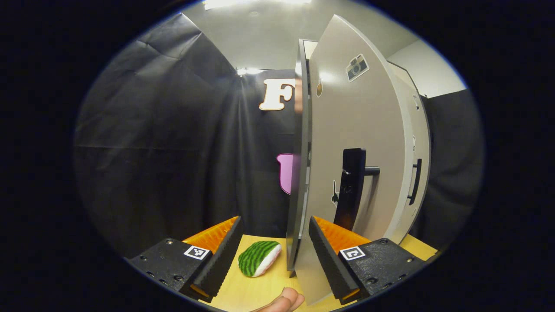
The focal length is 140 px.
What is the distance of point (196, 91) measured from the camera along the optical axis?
1.590ft

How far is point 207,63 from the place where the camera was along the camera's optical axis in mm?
488

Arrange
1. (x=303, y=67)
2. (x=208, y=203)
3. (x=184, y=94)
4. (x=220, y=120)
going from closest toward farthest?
(x=303, y=67)
(x=184, y=94)
(x=208, y=203)
(x=220, y=120)

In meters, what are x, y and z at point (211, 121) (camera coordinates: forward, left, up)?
(0.667, 0.351, 0.222)

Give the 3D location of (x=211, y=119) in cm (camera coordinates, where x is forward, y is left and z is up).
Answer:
(65.8, 35.1, 23.3)

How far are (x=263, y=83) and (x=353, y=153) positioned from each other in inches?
40.79

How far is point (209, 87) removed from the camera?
0.577 m

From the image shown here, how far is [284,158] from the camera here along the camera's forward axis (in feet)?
2.907

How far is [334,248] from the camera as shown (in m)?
0.073

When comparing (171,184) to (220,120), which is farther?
(220,120)

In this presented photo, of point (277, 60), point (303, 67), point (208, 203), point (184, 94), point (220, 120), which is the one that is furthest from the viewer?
point (277, 60)

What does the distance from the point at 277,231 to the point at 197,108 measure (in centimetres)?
105.4

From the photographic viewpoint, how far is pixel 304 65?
13.10 inches

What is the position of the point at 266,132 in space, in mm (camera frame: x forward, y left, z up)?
(911, 73, 196)

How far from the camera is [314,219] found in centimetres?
13.1

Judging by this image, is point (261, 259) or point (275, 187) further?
point (275, 187)

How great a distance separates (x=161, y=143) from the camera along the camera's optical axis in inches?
13.47

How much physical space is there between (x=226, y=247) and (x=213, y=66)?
885 millimetres

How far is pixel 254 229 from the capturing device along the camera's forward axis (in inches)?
36.21

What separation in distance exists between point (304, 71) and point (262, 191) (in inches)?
32.63

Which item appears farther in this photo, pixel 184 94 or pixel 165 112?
pixel 184 94

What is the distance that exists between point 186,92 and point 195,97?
6.9 cm

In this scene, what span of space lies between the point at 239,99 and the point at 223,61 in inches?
14.01
